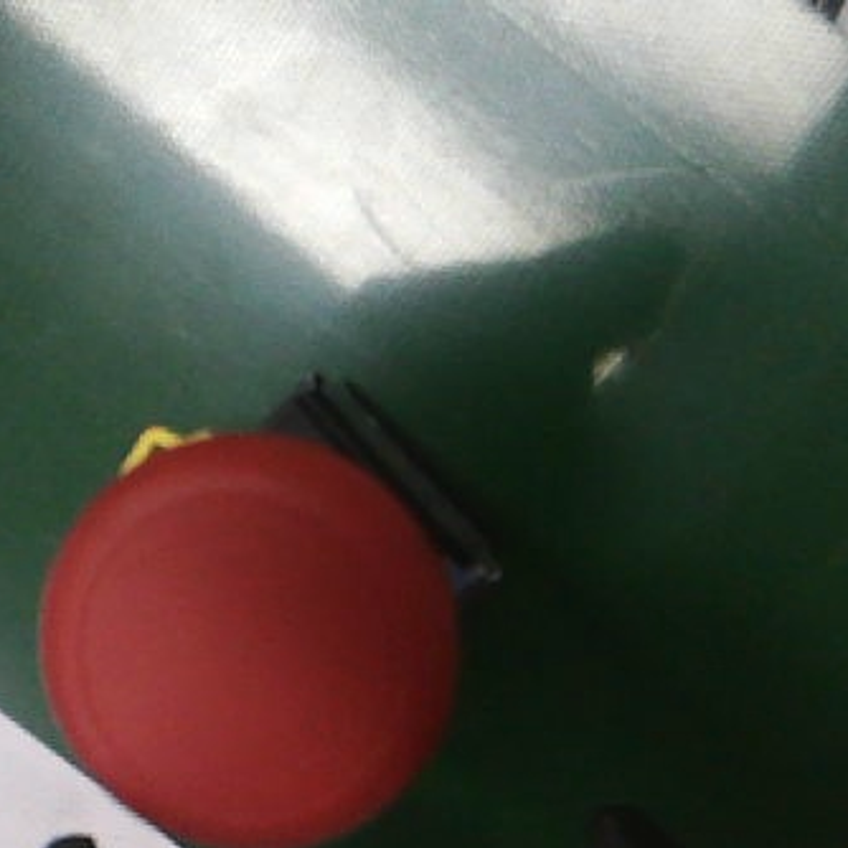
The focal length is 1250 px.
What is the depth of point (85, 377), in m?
0.187
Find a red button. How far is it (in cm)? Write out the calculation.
Pixel: (252, 623)
Edge pixels: (102, 493), (400, 791)
Span in pixels = √((400 − 102)² + (791 − 493)²) = 421 px
Physical span ≈ 3.8 cm
Depth = focal length × physical span ÷ span in pixels = 1250 × 3.8 ÷ 421 = 11.3 cm
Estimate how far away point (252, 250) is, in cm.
17.9
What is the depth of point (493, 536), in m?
0.182
